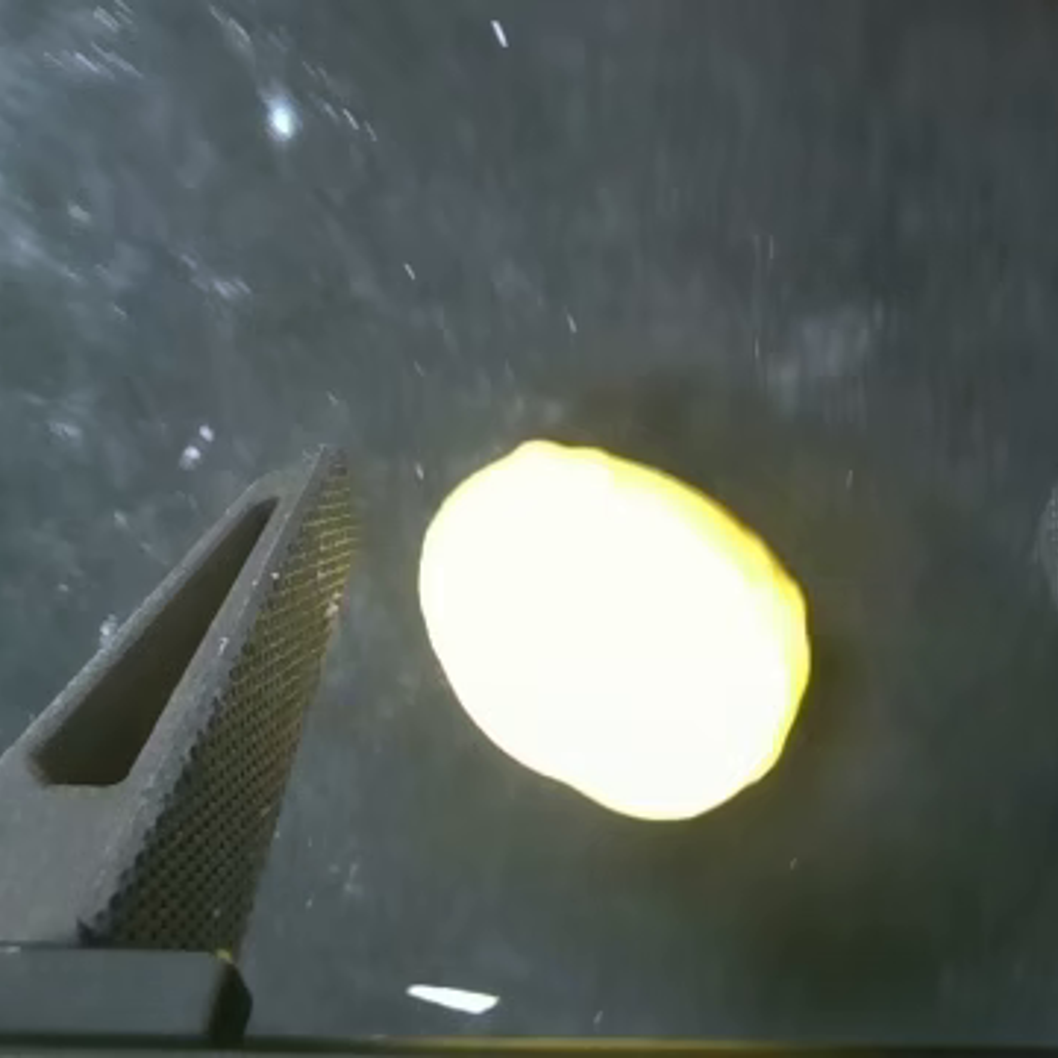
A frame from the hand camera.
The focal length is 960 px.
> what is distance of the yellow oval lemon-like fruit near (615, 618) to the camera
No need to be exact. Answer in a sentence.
Measured from the camera, the yellow oval lemon-like fruit near (615, 618) is 17 cm away.
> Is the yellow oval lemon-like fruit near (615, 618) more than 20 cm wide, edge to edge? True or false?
false
